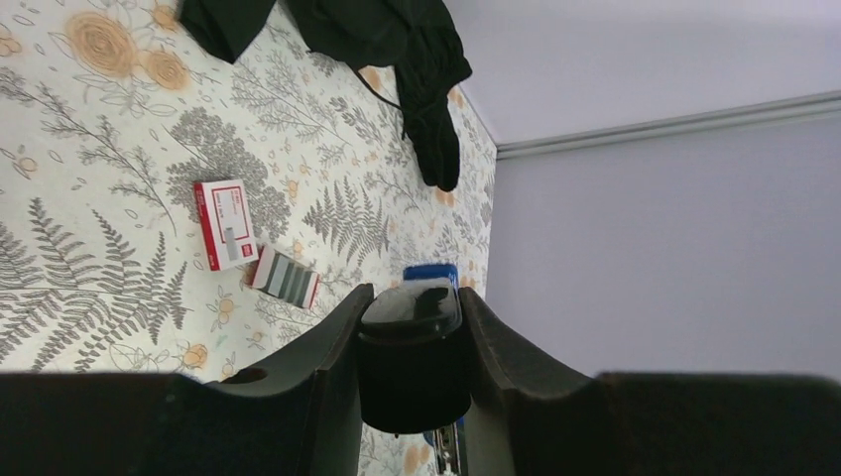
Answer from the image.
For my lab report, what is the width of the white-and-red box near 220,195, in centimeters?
Something like 3.8 cm.
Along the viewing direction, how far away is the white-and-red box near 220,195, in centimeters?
Roughly 32.9 cm from the viewpoint.
